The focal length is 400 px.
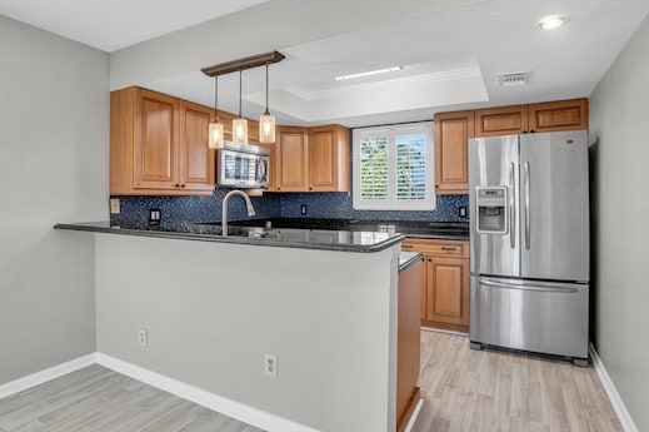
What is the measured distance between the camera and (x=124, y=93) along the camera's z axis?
9.83 feet

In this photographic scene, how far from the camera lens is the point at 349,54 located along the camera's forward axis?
2.36 m

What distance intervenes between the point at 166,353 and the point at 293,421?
1.01m

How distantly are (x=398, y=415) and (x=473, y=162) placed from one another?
7.19 feet

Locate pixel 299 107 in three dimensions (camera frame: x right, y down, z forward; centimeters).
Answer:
(-28, -122, 439)

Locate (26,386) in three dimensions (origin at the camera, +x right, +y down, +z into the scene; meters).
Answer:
(-1.99, 1.14, 2.65)

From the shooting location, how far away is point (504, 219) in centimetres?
336

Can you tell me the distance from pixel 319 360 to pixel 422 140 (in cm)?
316

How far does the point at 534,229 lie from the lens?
10.6 feet

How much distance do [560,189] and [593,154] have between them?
1.50 feet

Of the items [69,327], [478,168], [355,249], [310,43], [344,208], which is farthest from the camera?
[344,208]

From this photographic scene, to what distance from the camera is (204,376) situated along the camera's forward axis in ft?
8.21

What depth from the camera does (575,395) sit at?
268 cm

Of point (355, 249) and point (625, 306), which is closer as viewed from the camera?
point (355, 249)

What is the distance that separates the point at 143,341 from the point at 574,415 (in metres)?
2.76

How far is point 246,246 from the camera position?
2.30m

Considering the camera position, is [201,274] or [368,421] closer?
[368,421]

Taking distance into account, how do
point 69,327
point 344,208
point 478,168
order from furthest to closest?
point 344,208
point 478,168
point 69,327

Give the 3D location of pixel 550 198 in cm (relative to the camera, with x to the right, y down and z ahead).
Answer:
(176, -14, 317)

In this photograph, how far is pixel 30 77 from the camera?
8.45 ft

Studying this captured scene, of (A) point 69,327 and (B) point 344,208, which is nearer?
(A) point 69,327

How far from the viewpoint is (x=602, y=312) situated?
9.65 ft

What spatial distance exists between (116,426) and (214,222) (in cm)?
242
